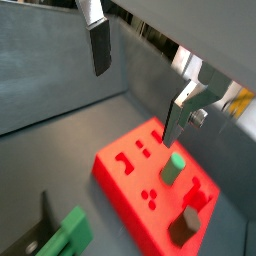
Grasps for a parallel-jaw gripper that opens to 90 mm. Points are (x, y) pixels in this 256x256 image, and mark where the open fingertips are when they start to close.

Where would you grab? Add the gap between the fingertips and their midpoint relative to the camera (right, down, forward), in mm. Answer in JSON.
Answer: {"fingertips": [[161, 160], [180, 182]], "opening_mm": 54, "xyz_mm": [101, 72, 345]}

